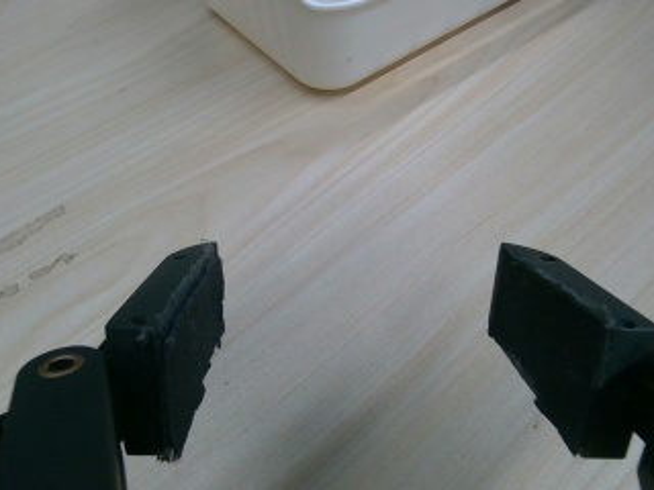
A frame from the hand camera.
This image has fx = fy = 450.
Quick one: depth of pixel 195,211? It's roughly 188 mm from the lens.
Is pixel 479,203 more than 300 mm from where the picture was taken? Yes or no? no
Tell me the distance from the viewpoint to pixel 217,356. 154 mm, roughly.
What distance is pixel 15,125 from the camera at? Approximately 222 mm.
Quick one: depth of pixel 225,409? Depth: 144 mm.
